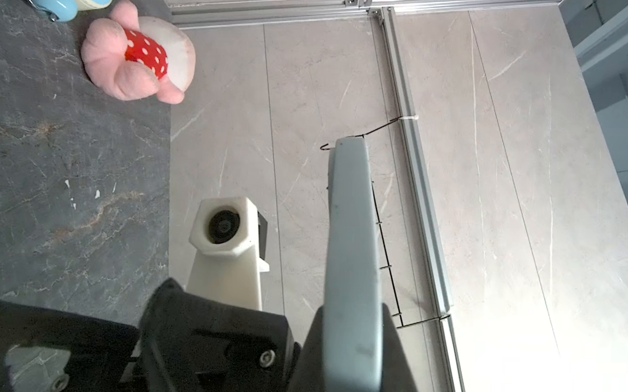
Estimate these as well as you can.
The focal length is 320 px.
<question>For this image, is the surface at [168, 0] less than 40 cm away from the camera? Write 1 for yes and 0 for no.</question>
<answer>0</answer>
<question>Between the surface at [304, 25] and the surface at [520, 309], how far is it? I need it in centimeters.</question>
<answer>72.7 cm</answer>
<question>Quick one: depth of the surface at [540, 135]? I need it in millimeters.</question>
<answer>651 mm</answer>
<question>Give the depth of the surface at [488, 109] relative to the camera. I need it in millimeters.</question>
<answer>664 mm</answer>
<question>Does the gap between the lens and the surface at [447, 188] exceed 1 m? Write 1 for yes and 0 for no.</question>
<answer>0</answer>
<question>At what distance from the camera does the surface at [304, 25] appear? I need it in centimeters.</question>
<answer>70.7 cm</answer>
